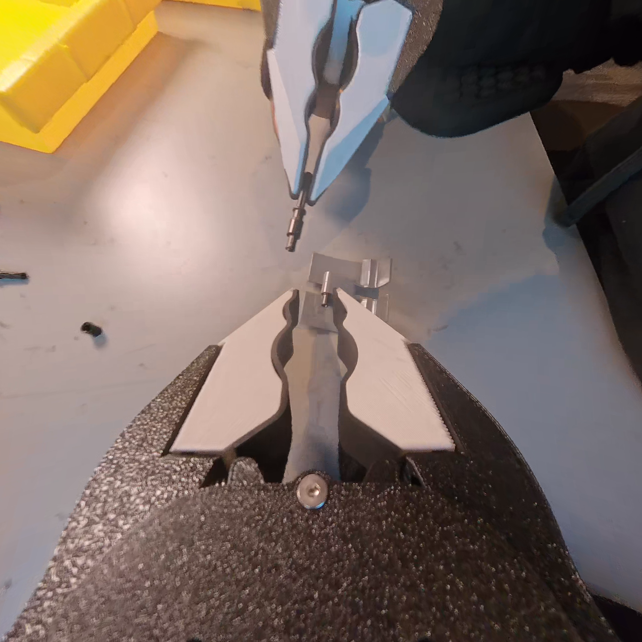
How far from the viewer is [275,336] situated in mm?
100

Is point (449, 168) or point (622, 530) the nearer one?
point (622, 530)

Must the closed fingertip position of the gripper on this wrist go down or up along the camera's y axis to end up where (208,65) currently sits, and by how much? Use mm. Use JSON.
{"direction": "up", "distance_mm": 238}

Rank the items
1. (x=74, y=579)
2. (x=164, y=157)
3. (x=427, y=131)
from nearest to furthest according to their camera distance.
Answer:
(x=74, y=579), (x=164, y=157), (x=427, y=131)

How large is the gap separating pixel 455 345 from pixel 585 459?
9.6cm

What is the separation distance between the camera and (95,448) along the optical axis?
15.0 cm

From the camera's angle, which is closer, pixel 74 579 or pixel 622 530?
pixel 74 579

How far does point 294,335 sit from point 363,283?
6.1 centimetres

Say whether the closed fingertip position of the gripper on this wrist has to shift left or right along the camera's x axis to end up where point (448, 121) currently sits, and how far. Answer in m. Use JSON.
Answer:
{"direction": "right", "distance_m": 0.113}

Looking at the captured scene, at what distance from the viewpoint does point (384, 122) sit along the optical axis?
0.251 meters

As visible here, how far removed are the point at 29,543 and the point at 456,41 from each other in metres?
0.452

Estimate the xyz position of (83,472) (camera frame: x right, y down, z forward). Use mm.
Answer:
(-129, 82, 146)

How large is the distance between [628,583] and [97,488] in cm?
24.4

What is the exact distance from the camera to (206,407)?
7.3cm

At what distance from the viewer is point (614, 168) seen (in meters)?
0.176

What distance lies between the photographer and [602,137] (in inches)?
8.24

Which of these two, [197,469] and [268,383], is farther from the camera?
[268,383]

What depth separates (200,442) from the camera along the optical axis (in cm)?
6.4

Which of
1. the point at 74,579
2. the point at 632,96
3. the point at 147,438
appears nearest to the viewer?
the point at 74,579

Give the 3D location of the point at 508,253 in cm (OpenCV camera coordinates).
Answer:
(14.4, -5.2, 20.8)

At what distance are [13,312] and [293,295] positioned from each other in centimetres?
19.1

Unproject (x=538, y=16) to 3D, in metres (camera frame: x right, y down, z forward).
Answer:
(0.179, -0.251, 0.222)

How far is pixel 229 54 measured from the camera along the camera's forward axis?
274mm

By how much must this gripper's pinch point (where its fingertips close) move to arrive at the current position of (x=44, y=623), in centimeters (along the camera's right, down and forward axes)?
(-4.1, 5.9, -11.3)

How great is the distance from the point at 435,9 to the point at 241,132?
6.47 inches

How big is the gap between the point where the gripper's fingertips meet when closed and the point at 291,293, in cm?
2.4

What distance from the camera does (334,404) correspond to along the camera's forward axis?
164 mm
